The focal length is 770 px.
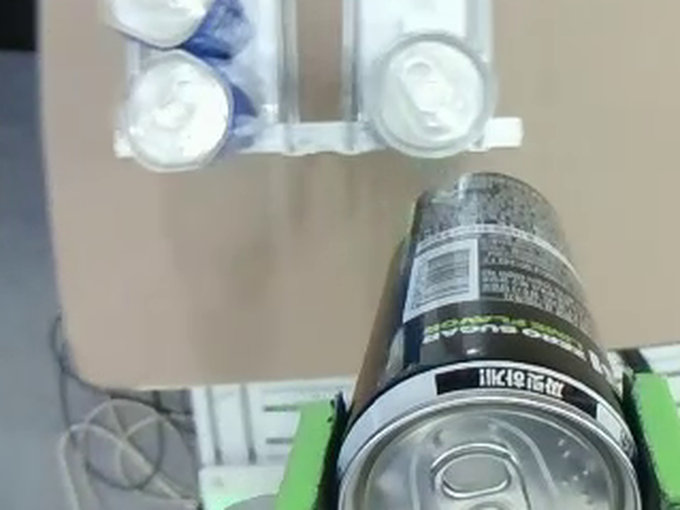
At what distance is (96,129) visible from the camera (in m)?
0.479

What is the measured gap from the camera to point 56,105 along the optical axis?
0.478m

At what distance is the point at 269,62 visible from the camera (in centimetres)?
46.0

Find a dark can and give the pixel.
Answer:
[489,363]

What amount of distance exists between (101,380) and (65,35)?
0.228 metres

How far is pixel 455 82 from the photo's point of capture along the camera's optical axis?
1.052ft

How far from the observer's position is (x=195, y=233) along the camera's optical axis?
488mm

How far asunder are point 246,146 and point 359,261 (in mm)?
104

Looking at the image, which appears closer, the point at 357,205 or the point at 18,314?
the point at 357,205

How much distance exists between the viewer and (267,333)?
49.8cm

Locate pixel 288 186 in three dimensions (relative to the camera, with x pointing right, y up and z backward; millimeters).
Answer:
(-32, 42, -479)

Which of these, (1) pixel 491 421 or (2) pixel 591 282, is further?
(2) pixel 591 282

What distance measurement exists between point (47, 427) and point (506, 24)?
1.354 meters

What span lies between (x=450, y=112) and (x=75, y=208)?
0.278 m

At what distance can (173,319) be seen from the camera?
499mm

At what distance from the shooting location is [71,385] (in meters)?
1.476

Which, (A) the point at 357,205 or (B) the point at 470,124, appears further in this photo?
(A) the point at 357,205

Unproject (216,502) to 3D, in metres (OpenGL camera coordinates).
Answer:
(-0.113, -0.218, -0.659)
